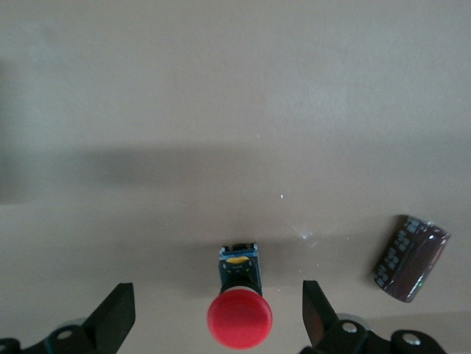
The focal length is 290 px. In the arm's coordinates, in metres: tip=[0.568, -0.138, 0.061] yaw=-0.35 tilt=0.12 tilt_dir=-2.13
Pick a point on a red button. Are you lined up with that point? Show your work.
Red button: at (239, 318)
Going straight down, the gripper lands at: (225, 253)
Offset right in the image ~ 0.011 m
Offset up in the image ~ -0.019 m
Image right, in the arm's axes = (cos(yaw), sin(yaw)) = (cos(-0.35), sin(-0.35)) = (0.939, -0.343)
Image up, in the arm's axes = (-sin(yaw), cos(yaw)) = (0.343, 0.939)
Move = offset right * image right + offset up * image up = 0.011 * (0.939, -0.343) + (-0.019) * (0.343, 0.939) = (0.004, -0.022) m
New position = tip + move = (0.568, -0.138) + (0.004, -0.022) = (0.572, -0.160) m
Length of the move = sqrt(0.004**2 + (-0.022)**2) = 0.022 m
Lined up (within 0.02 m)? 0.022 >= 0.02, so no
